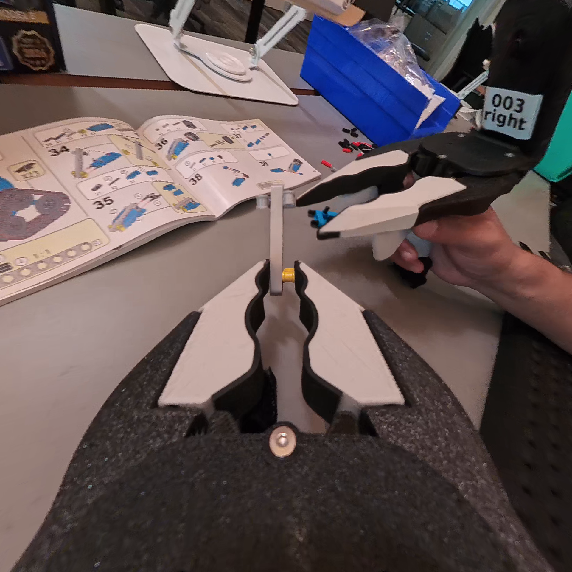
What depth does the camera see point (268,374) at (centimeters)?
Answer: About 16.9 cm
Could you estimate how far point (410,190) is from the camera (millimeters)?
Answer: About 162 mm
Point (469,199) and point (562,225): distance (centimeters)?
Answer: About 140.8 cm
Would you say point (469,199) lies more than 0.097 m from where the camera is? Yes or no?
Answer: Yes
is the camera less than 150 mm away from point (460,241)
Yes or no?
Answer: No
